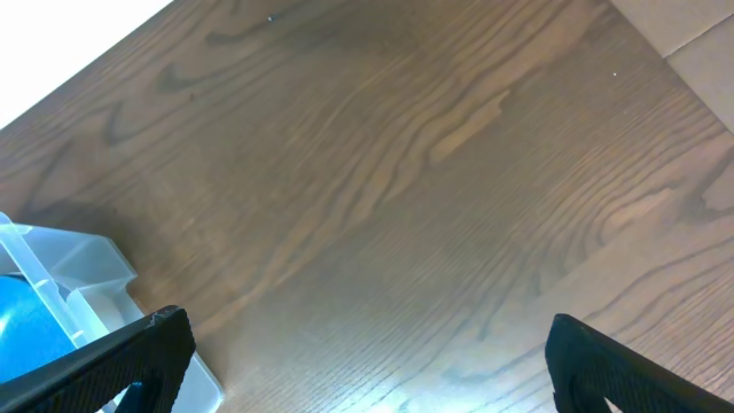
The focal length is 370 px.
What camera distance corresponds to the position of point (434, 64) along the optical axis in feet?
1.388

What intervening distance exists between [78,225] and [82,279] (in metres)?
0.151

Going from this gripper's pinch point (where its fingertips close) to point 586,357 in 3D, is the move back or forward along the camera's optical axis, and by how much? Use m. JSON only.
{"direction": "back", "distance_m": 0.018}

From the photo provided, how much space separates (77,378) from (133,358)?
1.2cm

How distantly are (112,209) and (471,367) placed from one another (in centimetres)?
44.5

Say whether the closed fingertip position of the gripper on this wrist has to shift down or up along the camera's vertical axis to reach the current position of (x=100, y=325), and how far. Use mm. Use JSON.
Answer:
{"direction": "down", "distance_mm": 62}

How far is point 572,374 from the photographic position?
83 millimetres

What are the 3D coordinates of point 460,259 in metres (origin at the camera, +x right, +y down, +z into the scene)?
(0.105, 0.059, 0.403)

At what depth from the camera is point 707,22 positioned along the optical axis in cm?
40.7

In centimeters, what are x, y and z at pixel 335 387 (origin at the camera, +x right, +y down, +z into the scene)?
(-3.1, 19.7, 40.1)

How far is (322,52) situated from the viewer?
0.433 m

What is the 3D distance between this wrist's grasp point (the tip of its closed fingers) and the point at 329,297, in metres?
0.324

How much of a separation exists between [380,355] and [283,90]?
0.317 m

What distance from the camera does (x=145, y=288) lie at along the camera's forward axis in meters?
0.424

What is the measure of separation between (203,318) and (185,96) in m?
0.259

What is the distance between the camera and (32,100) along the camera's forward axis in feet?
1.482

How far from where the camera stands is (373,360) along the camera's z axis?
0.401 metres

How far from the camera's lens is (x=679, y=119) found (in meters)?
0.400

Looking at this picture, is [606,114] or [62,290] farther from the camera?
[606,114]

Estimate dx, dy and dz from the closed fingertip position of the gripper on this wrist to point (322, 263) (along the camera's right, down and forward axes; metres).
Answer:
(-0.045, 0.030, 0.318)

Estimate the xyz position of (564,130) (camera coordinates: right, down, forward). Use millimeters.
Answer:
(222, -82, 407)

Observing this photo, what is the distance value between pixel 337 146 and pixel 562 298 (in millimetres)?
294

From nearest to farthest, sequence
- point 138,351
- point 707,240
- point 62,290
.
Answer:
point 138,351, point 62,290, point 707,240

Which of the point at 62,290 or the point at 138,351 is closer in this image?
the point at 138,351

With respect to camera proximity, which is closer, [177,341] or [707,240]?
[177,341]

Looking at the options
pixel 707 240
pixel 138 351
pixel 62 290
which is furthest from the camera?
pixel 707 240

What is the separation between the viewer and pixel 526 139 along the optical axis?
0.409 metres
